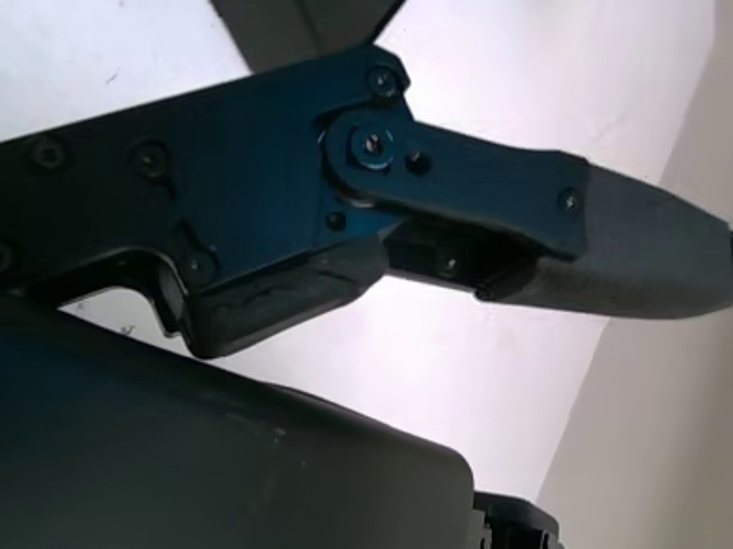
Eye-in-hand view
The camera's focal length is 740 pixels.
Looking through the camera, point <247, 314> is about 8.6cm away.
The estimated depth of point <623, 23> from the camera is 60.4cm.
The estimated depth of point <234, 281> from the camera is 8.3cm.
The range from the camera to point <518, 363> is 57.5cm.
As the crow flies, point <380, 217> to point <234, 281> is 1.9cm.
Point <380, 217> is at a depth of 9.0cm.
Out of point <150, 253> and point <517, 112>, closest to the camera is point <150, 253>.
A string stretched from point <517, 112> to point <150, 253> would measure 42.0cm.
